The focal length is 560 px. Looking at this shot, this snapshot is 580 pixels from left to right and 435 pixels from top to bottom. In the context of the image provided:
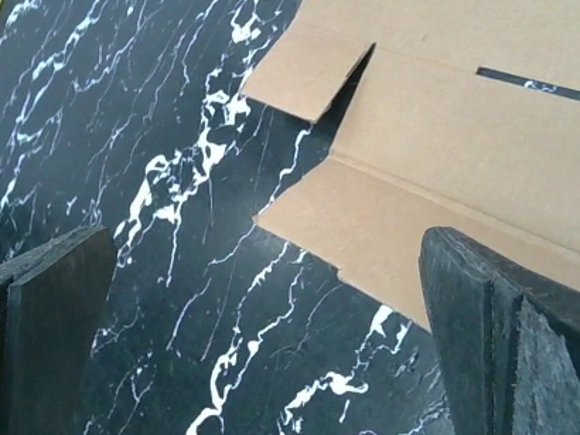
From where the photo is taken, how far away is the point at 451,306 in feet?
0.41

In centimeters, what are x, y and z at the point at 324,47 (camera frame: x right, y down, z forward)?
(2.0, -9.6, 30.7)

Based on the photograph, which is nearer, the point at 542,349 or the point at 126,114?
the point at 542,349

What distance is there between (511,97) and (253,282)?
166 millimetres

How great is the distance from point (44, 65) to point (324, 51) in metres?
0.32

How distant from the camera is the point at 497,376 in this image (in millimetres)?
101

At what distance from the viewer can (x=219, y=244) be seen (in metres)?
0.34

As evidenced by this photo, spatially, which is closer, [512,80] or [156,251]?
[512,80]

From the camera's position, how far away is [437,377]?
24.8cm

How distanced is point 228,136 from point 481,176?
0.537 feet

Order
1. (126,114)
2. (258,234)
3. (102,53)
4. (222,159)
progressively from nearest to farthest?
(258,234)
(222,159)
(126,114)
(102,53)

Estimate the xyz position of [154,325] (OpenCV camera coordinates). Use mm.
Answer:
(-86, 68, 358)

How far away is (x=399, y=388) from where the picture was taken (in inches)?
10.16

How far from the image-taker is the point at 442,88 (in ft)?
0.88

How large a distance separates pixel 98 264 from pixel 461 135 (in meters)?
0.18

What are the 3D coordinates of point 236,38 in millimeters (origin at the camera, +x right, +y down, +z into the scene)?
(-35, -118, 362)

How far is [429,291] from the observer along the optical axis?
0.465 feet

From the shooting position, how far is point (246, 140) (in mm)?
340

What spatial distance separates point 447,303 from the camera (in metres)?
0.13

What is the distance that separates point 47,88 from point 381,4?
13.19 inches

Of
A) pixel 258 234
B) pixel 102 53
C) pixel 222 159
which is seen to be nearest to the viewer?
pixel 258 234

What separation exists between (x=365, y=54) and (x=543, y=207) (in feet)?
0.41
